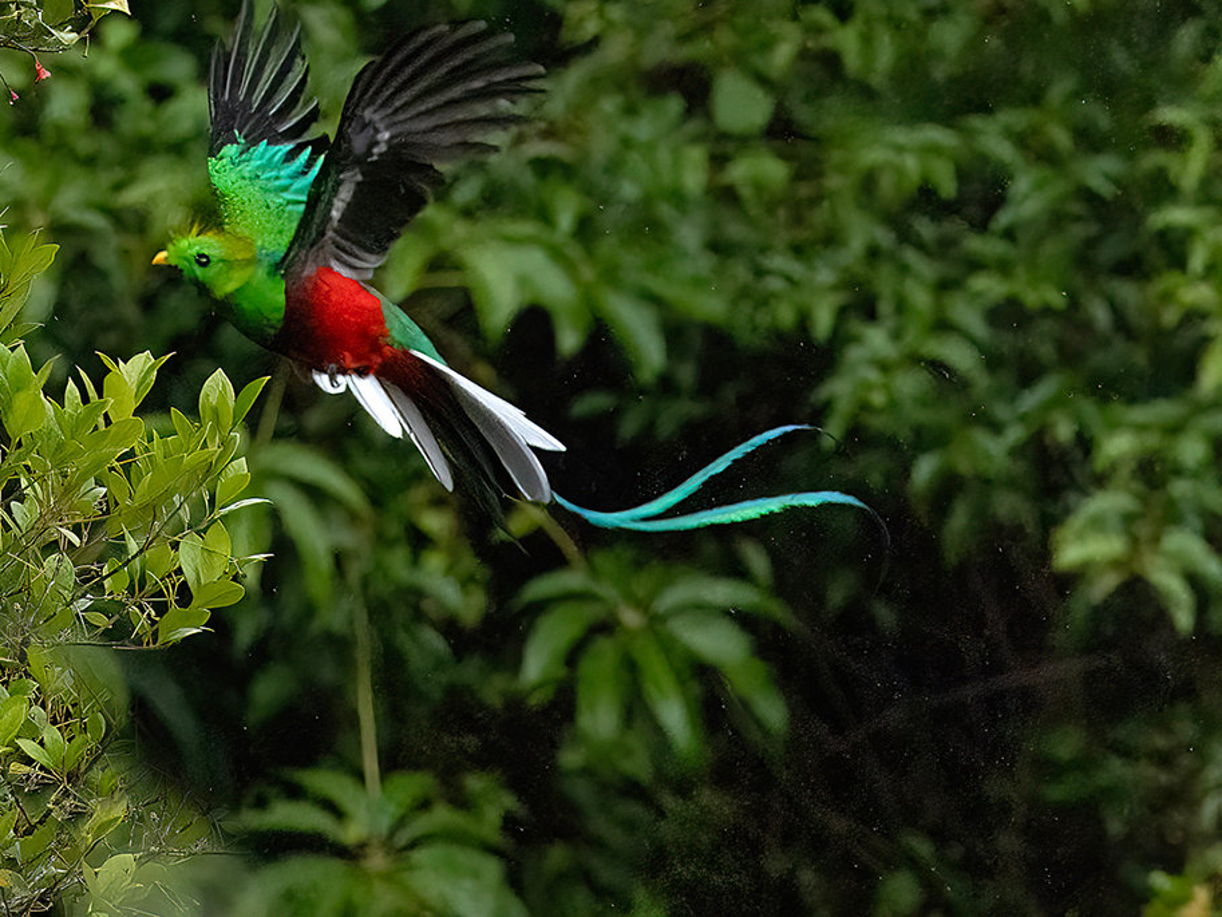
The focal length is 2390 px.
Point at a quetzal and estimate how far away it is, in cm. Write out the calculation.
Position in the image: (352, 232)
Edge pixels: (221, 44), (596, 524)
Size in the image = √((596 − 221)² + (524 − 44)²) = 609 px
Real size ≈ 49.0 cm
Distance = focal length × real size / size in the image = 2390 × 49.0 / 609 = 192.3 cm
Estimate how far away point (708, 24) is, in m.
2.38
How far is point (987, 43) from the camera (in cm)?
240.4
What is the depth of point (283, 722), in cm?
235.2
